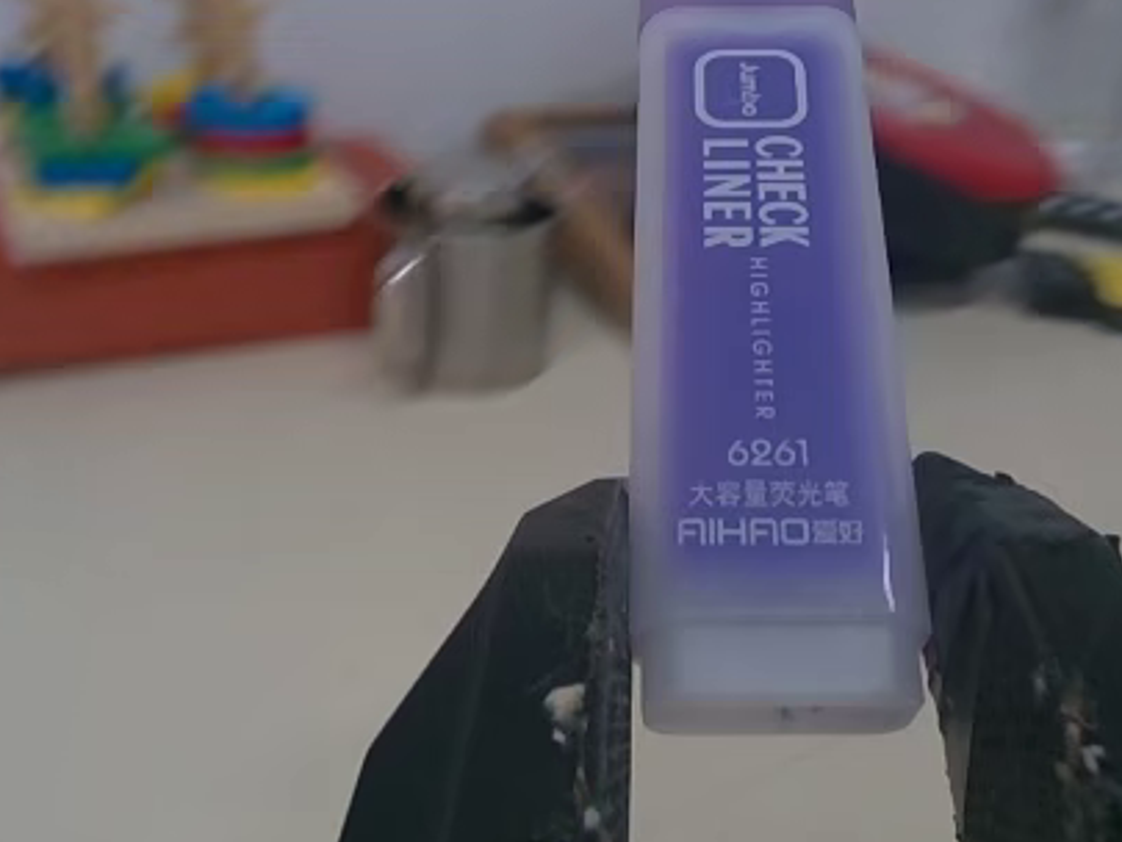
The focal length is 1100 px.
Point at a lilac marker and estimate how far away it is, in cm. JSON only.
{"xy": [779, 571], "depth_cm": 9.4}
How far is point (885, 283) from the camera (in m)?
0.109
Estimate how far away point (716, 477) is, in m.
0.098
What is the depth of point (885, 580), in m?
0.092
